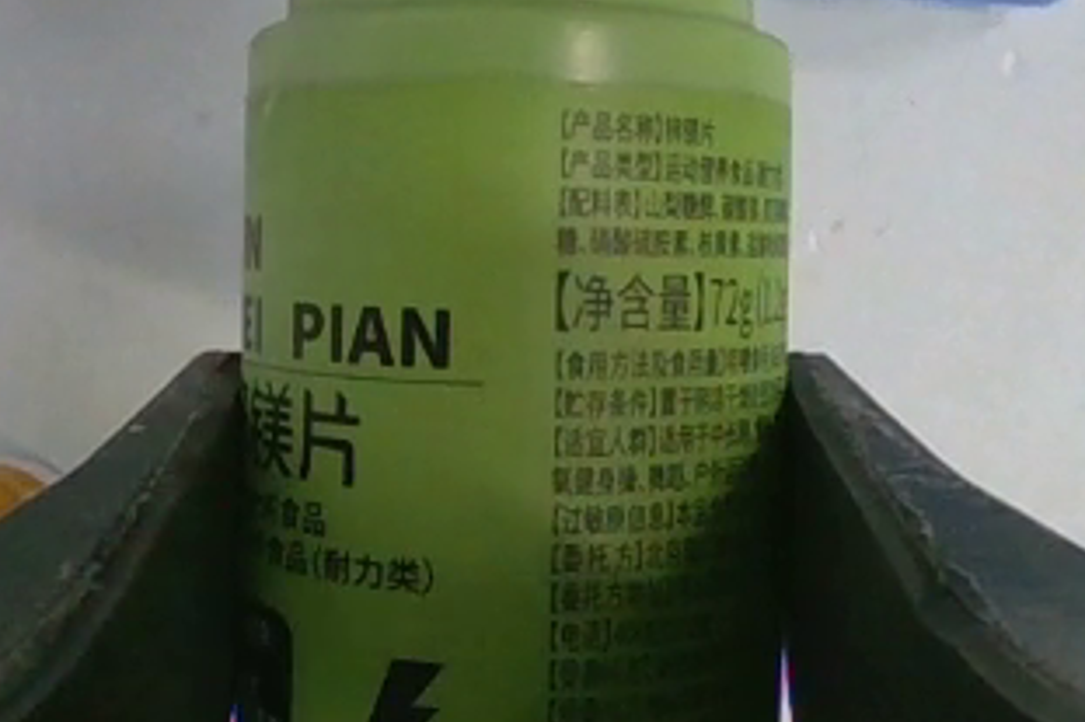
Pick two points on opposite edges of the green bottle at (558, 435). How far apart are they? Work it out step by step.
True size ≈ 4.4 cm
Opposite edges: (247, 432), (777, 438)
Size in pixels = sqrt((777 - 247)^2 + (438 - 432)^2) = 530 px
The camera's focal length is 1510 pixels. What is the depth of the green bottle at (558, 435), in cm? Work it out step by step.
Depth = focal length * true size / size in pixels = 1510 * 4.4 / 530 = 12.5 cm
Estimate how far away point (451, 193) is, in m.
0.117
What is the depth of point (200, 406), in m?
0.127
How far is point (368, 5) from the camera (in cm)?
12.1
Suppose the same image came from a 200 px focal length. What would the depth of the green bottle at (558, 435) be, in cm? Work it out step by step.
Depth = focal length * true size / size in pixels = 200 * 4.4 / 530 = 1.7 cm
